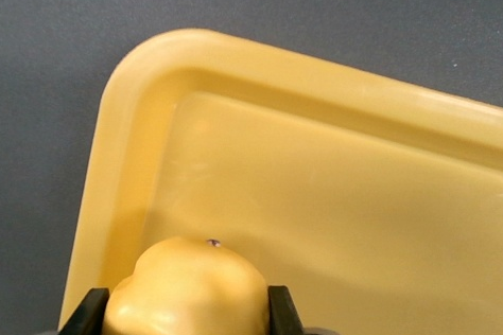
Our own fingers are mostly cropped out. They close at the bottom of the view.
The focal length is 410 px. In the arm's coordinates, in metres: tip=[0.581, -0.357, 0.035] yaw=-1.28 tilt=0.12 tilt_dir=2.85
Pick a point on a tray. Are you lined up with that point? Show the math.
Tray: pixel (350, 217)
Spot straight below the gripper: (189, 324)
Gap right in the picture ≈ 0.070 m
Gap up in the picture ≈ 0.034 m
Picture right, in the arm's axes = (cos(yaw), sin(yaw)) = (cos(-1.28), sin(-1.28)) = (0.287, -0.958)
Picture up, in the arm's axes = (-sin(yaw), cos(yaw)) = (0.958, 0.287)
Move = gap right × picture right + gap up × picture up = 0.070 × (0.287, -0.958) + 0.034 × (0.958, 0.287) = (0.053, -0.057) m
Target = tip + move = (0.581, -0.357) + (0.053, -0.057) = (0.634, -0.414) m
Distance to move = √(0.053² + (-0.057)²) = 0.078 m
Lined up (within 0.02 m)? 0.078 ≥ 0.02, so no
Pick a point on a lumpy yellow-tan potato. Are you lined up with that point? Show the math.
Lumpy yellow-tan potato: pixel (183, 329)
Spot straight below the gripper: (189, 324)
Gap right in the picture ≈ 0.003 m
Gap up in the picture ≈ 0.021 m
Picture right, in the arm's axes = (cos(yaw), sin(yaw)) = (cos(-1.28), sin(-1.28)) = (0.287, -0.958)
Picture up, in the arm's axes = (-sin(yaw), cos(yaw)) = (0.958, 0.287)
Move = gap right × picture right + gap up × picture up = 0.003 × (0.287, -0.958) + 0.021 × (0.958, 0.287) = (0.021, 0.003) m
Target = tip + move = (0.581, -0.357) + (0.021, 0.003) = (0.602, -0.354) m
Distance to move = √(0.021² + 0.003²) = 0.021 m
Lined up (within 0.02 m)? 0.021 ≥ 0.02, so no
